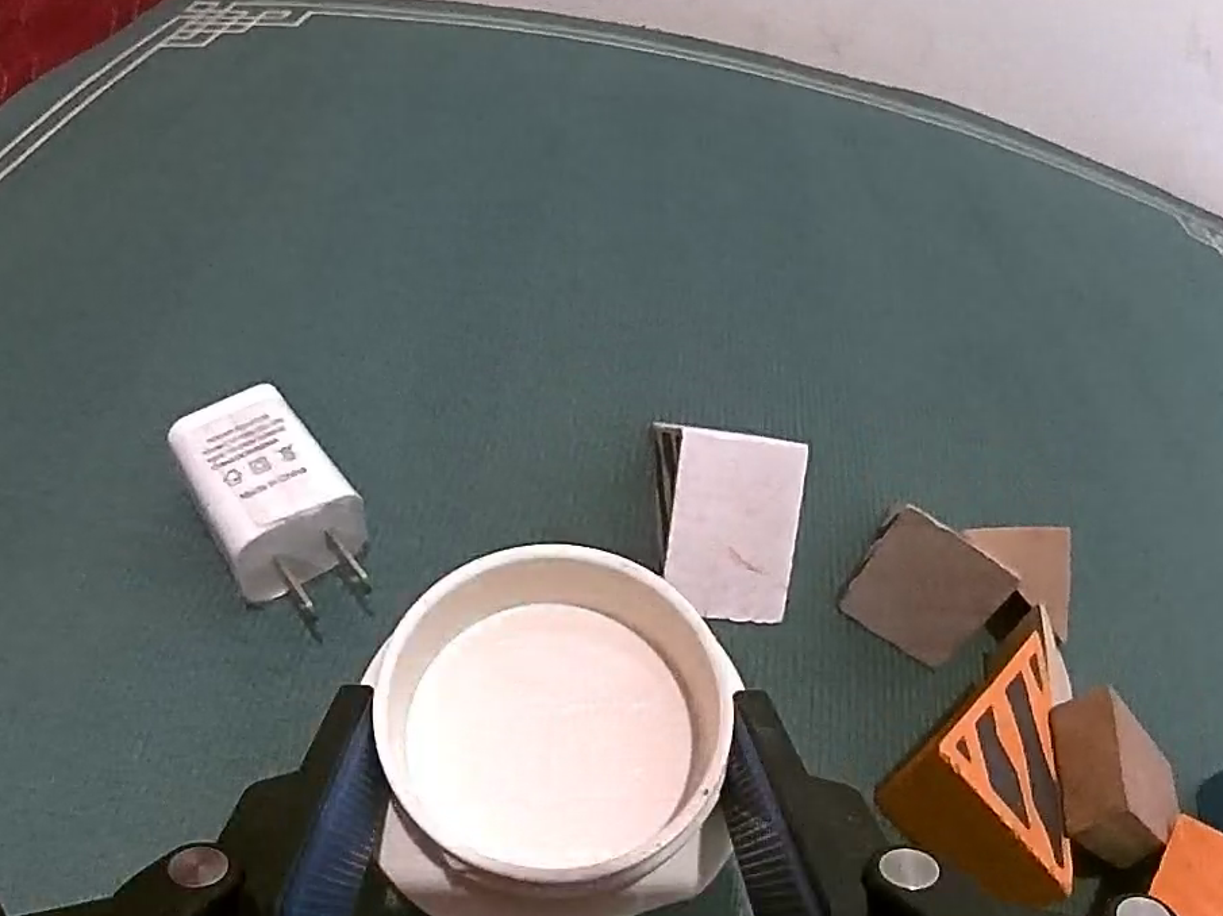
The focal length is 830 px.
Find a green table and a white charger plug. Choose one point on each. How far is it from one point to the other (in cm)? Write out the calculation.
Green table: pixel (547, 224), depth ≈ 27.8 cm
White charger plug: pixel (273, 491), depth ≈ 16.4 cm
Difference across the image ≈ 10.8 cm
Depth difference = 27.8 - 16.4 = 11.4 cm
Straight-line distance = √(difference across the image² + depth difference²) = √(10.8² + 11.4²) = 15.7 cm
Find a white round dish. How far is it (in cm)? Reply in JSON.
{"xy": [554, 745], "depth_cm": 11.2}
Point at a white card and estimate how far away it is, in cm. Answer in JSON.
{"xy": [737, 522], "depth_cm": 18.0}
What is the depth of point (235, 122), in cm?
31.2
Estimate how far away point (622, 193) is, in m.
0.30
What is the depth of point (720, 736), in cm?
10.6
